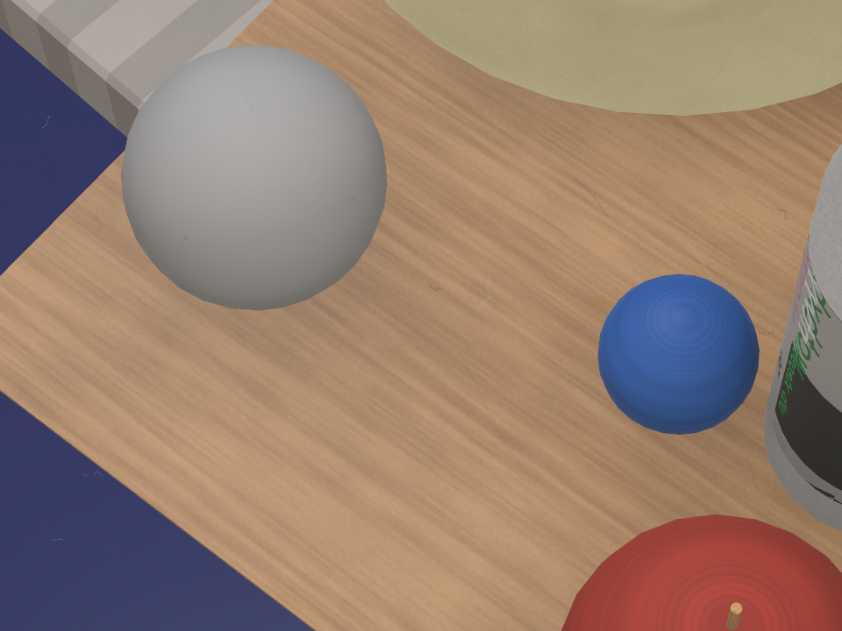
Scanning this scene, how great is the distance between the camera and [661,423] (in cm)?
59.6

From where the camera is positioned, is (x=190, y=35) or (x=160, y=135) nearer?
(x=160, y=135)

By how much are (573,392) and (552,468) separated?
0.072 ft

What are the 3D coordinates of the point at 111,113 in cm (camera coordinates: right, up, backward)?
(-8.7, 5.7, -69.0)

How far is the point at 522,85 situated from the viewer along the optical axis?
64.6 centimetres

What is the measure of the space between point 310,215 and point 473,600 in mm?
102

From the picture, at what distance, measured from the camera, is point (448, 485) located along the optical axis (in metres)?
0.612

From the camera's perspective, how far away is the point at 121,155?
659mm

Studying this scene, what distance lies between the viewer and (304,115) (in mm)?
589

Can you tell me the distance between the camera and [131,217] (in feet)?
1.986

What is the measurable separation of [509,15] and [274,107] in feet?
0.333

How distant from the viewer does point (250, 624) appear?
1443 millimetres

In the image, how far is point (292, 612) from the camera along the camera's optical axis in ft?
1.959

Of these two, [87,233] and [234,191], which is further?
[87,233]

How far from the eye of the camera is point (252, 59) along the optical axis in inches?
23.53

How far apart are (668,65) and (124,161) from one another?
151mm

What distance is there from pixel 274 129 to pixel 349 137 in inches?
0.82

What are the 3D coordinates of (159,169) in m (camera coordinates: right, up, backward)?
(-0.063, 0.035, -0.590)

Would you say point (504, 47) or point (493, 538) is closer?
point (493, 538)

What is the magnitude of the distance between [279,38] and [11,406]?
2.867 ft

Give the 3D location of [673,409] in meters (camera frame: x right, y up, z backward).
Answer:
(0.061, -0.023, -0.591)
